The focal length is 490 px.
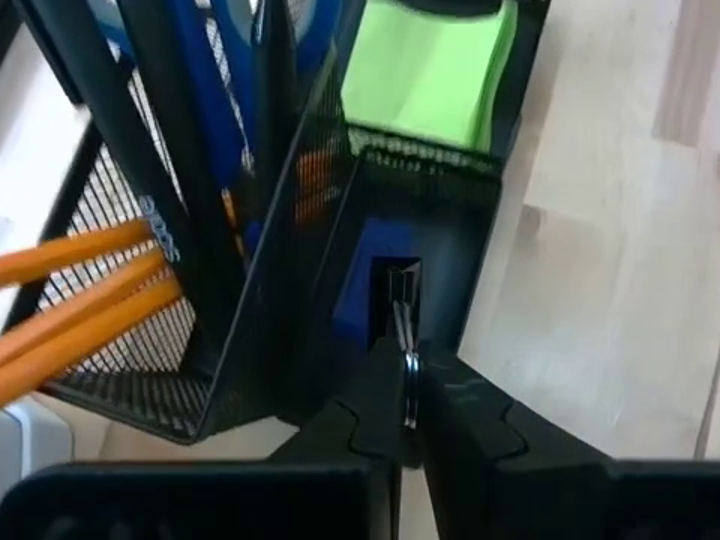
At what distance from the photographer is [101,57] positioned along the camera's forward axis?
0.110 metres

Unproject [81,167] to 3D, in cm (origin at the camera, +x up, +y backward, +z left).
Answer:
(2.6, -12.5, 7.2)

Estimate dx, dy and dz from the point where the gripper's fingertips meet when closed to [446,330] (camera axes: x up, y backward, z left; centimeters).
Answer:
(-0.5, -9.4, -2.5)

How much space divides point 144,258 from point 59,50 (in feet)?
0.173

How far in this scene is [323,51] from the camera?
0.122 m

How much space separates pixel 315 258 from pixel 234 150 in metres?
0.057

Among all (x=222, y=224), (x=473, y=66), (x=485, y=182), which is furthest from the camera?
(x=473, y=66)

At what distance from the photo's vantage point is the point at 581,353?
19.6 cm

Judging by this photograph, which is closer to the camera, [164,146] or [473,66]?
[164,146]

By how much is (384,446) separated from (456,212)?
163mm

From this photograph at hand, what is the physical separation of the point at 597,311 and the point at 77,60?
0.642ft

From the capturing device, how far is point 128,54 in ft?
0.400

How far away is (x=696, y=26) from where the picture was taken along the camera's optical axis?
0.223 m

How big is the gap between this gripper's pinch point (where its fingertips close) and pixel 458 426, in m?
0.040

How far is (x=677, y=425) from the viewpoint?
0.185 metres

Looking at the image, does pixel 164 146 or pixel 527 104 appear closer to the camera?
pixel 164 146

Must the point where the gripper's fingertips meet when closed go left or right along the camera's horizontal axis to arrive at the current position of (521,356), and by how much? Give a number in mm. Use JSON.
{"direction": "right", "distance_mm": 55}

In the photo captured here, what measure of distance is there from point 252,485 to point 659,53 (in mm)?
265

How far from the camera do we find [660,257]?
0.201m

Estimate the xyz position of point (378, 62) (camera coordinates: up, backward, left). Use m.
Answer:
(0.096, -0.226, -0.009)

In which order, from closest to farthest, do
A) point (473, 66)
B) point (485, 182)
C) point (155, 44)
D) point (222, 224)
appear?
1. point (155, 44)
2. point (222, 224)
3. point (485, 182)
4. point (473, 66)

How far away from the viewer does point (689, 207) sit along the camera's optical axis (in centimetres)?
20.5

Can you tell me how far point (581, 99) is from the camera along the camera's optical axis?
0.222 m

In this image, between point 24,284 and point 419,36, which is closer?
point 24,284

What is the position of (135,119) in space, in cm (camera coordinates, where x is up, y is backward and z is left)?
(3.6, -11.7, 5.4)

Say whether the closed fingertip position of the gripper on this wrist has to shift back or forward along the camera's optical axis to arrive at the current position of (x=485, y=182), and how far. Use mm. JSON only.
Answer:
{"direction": "forward", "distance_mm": 72}

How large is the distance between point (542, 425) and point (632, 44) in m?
0.228
